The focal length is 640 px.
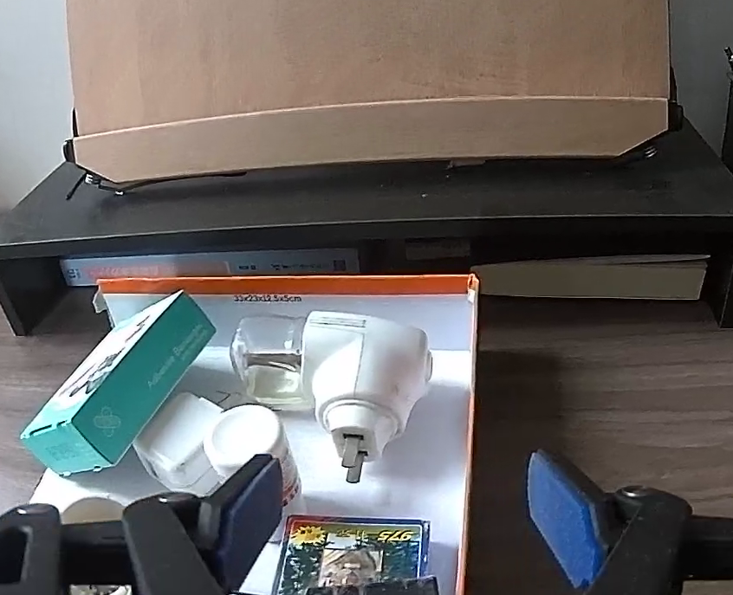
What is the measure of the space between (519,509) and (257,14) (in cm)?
31.1

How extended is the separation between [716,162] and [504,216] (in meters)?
0.150

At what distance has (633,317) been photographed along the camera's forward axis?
14.13 inches

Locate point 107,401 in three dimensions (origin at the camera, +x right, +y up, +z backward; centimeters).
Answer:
(-11.8, -4.6, -27.5)

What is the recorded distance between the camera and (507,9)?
339 mm

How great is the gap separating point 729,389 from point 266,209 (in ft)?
0.896

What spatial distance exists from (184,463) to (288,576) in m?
0.074

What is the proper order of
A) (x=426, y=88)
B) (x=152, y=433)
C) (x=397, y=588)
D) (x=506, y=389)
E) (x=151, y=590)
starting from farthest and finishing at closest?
(x=426, y=88)
(x=506, y=389)
(x=152, y=433)
(x=397, y=588)
(x=151, y=590)

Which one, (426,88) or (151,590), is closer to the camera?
(151,590)

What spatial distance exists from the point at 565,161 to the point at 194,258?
8.85 inches

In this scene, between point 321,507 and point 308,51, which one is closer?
point 321,507

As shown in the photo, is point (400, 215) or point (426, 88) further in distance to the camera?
point (426, 88)

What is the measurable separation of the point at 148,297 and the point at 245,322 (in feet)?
0.303

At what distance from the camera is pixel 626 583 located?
6.5 cm

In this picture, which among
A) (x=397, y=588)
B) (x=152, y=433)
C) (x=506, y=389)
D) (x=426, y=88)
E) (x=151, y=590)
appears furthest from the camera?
(x=426, y=88)

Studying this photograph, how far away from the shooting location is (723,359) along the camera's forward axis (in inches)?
12.55

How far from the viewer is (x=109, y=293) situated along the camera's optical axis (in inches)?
14.62

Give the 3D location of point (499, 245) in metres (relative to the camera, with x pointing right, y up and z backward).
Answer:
(0.074, 0.029, -0.353)

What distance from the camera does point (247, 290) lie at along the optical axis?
35.3cm

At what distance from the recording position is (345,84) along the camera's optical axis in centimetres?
37.1

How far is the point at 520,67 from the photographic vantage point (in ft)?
1.147

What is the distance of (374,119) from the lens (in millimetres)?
362

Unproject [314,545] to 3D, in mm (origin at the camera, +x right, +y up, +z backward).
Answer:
(-21, -96, -239)
